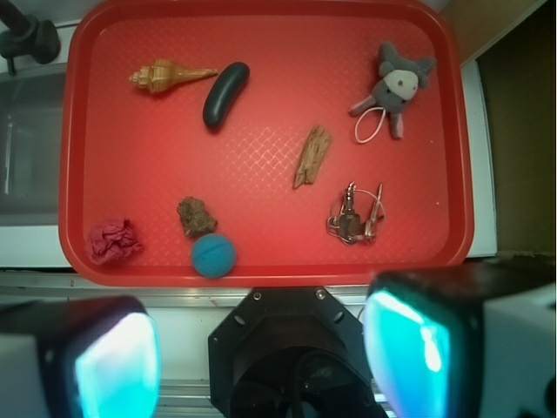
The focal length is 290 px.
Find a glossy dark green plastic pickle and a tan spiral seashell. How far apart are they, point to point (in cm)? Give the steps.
Glossy dark green plastic pickle: at (226, 94), depth ≈ 26.3 cm
Tan spiral seashell: at (170, 78), depth ≈ 26.7 cm
Difference across the image ≈ 5.7 cm
Depth difference = 26.7 - 26.3 = 0.4 cm
Distance = sqrt(difference across the image^2 + depth difference^2) = sqrt(5.7^2 + 0.4^2) = 5.7 cm
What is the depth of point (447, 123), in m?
0.289
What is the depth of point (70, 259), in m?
0.258
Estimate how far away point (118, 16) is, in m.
0.283
